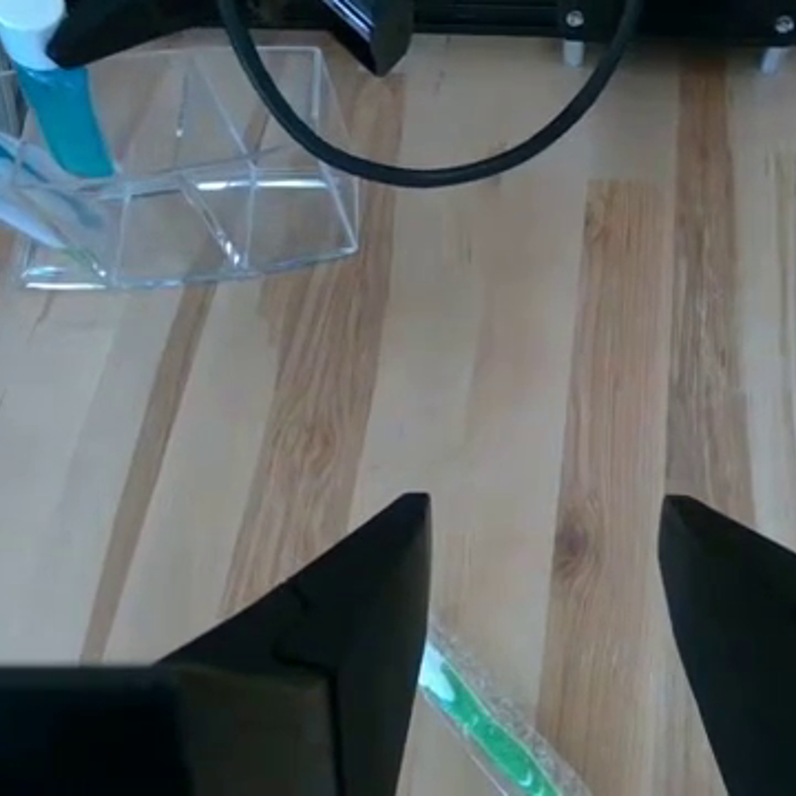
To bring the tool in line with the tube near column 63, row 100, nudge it left.
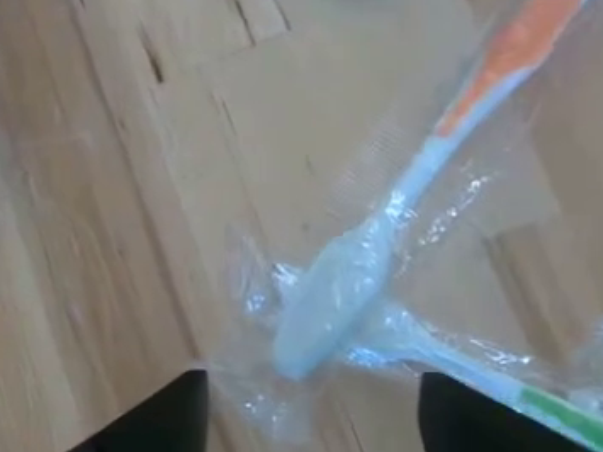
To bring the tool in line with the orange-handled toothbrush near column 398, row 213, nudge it right.
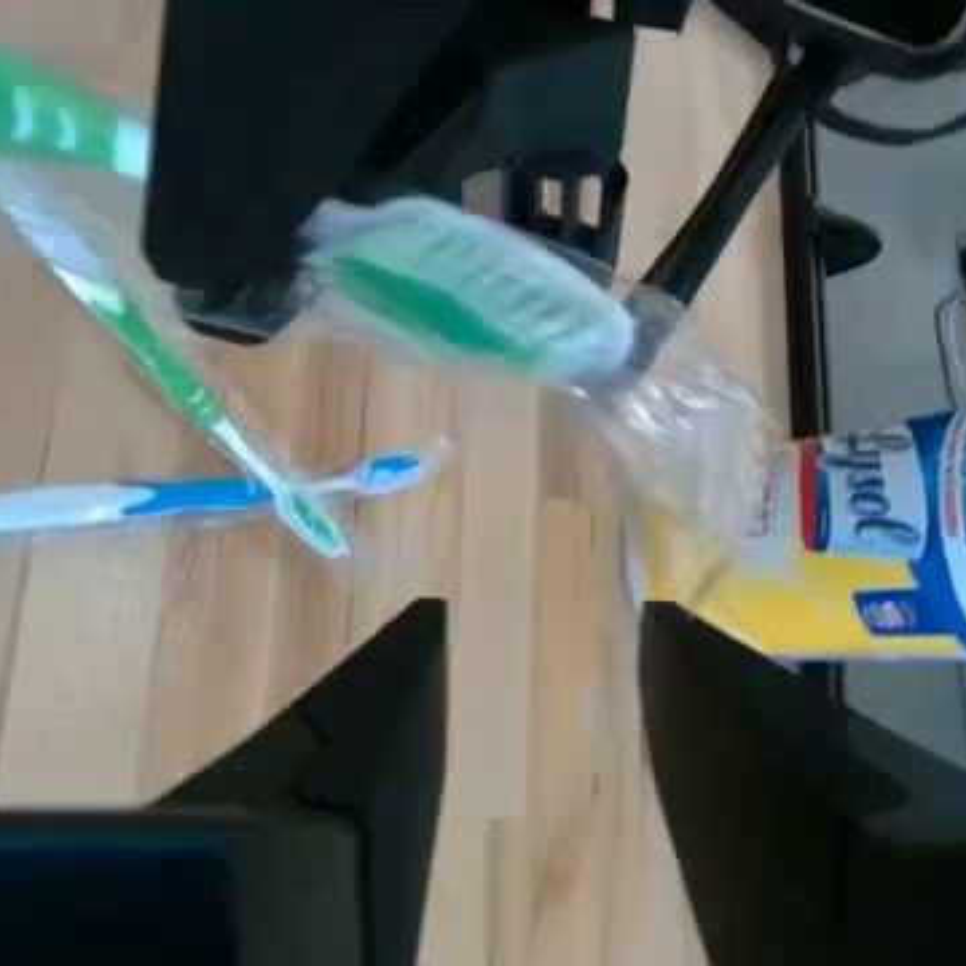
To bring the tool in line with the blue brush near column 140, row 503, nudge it left.
